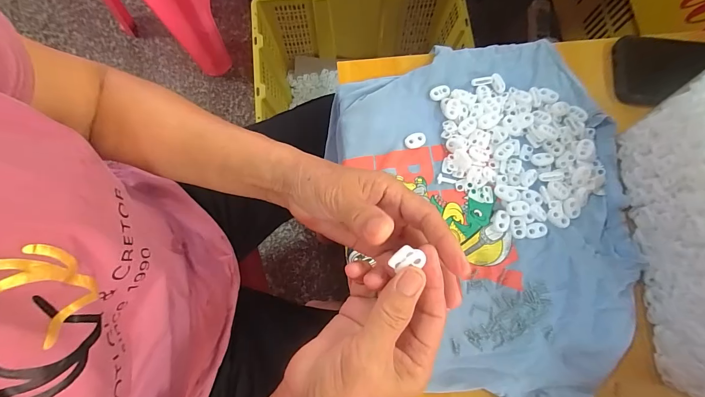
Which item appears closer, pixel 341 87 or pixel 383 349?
pixel 383 349

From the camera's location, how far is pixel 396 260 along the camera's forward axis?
0.710ft

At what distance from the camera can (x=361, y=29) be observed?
2.699ft

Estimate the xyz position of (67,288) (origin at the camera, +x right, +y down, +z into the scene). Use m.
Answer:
(-0.161, 0.051, 0.188)

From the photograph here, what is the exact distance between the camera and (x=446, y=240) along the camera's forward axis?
0.734ft

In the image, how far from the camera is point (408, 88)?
368mm

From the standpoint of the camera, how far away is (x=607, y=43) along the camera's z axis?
382 millimetres

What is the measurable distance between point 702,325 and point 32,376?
0.452 meters

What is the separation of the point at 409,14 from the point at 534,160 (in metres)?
0.616

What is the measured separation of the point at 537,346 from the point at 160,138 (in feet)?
1.304

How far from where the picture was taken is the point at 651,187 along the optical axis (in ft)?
1.026

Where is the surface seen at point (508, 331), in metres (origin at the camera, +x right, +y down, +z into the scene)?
(0.151, 0.128, 0.321)

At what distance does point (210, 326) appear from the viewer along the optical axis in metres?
0.381

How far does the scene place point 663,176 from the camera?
299mm

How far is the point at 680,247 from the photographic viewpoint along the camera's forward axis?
11.28 inches

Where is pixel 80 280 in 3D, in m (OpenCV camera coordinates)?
(-0.161, 0.048, 0.196)

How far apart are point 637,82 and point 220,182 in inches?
18.18

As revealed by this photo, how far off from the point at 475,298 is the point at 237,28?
3.438 feet

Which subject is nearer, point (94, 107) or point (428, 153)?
point (94, 107)

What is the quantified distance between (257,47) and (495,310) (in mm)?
683

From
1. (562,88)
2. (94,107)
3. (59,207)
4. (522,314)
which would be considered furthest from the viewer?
(562,88)

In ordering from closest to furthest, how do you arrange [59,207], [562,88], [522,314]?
1. [59,207]
2. [522,314]
3. [562,88]

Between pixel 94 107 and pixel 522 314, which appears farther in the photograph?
pixel 522 314
